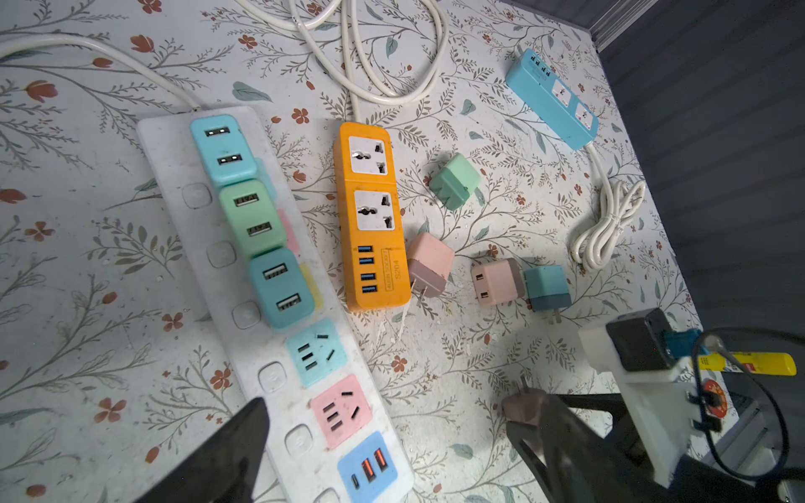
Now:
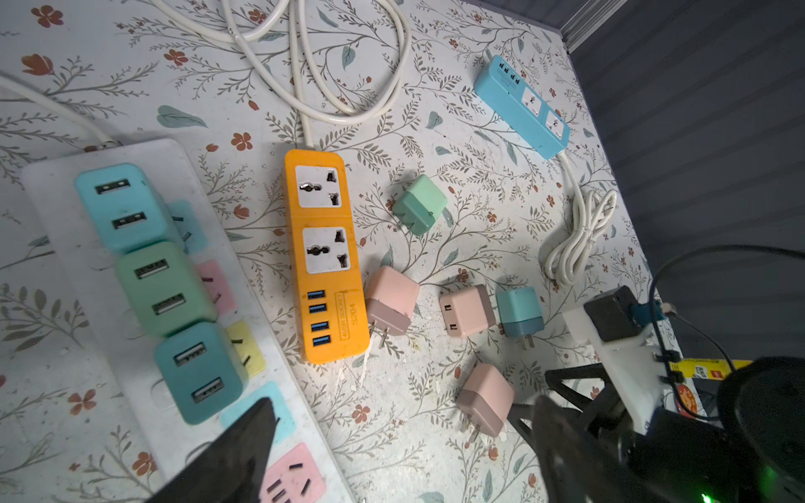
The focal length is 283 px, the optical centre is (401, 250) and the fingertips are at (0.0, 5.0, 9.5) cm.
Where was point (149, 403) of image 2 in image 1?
[231, 322]
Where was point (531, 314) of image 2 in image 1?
[559, 290]
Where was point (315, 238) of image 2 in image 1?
[364, 200]
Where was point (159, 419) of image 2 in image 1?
[238, 336]
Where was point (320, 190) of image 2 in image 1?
[370, 159]
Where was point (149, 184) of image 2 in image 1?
[242, 133]
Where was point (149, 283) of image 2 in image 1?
[244, 210]
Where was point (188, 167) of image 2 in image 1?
[261, 131]
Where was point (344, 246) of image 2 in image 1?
[389, 209]
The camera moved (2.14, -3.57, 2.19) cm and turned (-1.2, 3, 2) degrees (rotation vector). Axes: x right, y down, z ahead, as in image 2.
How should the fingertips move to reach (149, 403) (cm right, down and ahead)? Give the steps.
Match in image 1: (231, 322)
Lens distortion: small
With the camera's turn undone = (231, 322) rotated by (1.2, -3, -2) degrees = (214, 324)
Shift in y = 324 - 403 = -79 px
Pixels from centre = 324 - 250 = 74 px
Depth = (focal length · move down - pixels from centre · move ahead) / shift = (283 · (-3.57) - 74 · 2.19) / (-79) = (-1010.31 - 162.06) / (-79) = -1172.37 / (-79) = 14.8 cm
Right of the camera ≈ -13.3 cm
Down from the camera ≈ 7.5 cm
From the fingertips = (right, down, depth) - fingertips = (-13.3, 7.5, 14.8) - (0.0, 5.0, 9.5) = (-13.3, 2.5, 5.3) cm
Would the fingertips close on that exact spot? no
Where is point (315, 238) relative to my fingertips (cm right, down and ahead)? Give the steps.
Match in image 1: (364, 200)
Lens distortion: small, but non-square pixels can throw off triangulation
Estimated depth ≈ 22.0 cm
Right of the camera = (x - centre x) · depth / focal length = (315 - 401) · 22.0 / 283 = -6.7 cm
Down from the camera = (y - centre y) · depth / focal length = (238 - 250) · 22.0 / 283 = -0.9 cm
From the fingertips = (right, down, depth) - fingertips = (-6.7, -0.9, 22.0) - (0.0, 5.0, 9.5) = (-6.7, -5.9, 12.5) cm
Would the fingertips close on that exact spot? no
